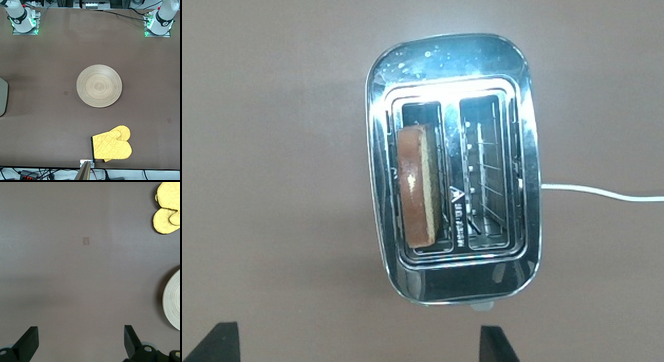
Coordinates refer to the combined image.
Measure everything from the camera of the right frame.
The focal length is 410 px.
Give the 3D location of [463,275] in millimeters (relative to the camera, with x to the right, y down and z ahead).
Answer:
(38, 89, 387)

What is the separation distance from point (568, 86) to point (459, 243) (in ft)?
0.975

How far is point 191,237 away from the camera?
551 millimetres

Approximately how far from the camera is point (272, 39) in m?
0.532

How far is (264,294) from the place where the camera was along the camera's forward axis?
564 millimetres

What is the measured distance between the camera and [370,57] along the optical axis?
54.1 centimetres

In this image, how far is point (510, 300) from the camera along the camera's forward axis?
1.914ft

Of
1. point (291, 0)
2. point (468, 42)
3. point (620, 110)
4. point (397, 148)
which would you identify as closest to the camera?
point (397, 148)

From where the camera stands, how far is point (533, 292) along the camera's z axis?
58.4cm

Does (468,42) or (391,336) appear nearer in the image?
(468,42)

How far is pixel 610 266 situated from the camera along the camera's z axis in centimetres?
58.5

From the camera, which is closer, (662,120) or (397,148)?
(397,148)

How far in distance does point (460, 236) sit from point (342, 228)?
0.229 m

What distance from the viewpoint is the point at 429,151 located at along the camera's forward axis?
37.2 cm

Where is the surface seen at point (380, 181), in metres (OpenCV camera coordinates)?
(-0.040, 0.001, 0.379)

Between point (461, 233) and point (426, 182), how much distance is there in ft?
0.236

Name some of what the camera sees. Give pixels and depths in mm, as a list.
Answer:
- chrome toaster (450, 57): 367 mm
- bread (417, 184): 327 mm

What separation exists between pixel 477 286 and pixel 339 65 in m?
0.336
